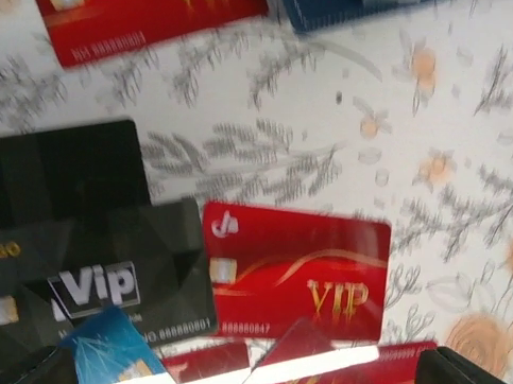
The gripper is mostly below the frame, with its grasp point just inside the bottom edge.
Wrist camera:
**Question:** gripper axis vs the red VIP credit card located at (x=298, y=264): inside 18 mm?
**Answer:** no

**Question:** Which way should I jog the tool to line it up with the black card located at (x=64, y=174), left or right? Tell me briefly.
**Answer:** Left for the black card located at (x=64, y=174).

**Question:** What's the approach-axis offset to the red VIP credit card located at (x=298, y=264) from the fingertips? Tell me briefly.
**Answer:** 92 mm ahead.

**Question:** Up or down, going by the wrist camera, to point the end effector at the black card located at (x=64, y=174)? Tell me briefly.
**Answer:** I'd say up.

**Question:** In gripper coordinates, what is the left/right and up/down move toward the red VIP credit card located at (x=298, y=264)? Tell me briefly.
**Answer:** You'd move 21 mm right and 32 mm down.

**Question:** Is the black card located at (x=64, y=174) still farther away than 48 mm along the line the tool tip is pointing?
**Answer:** yes

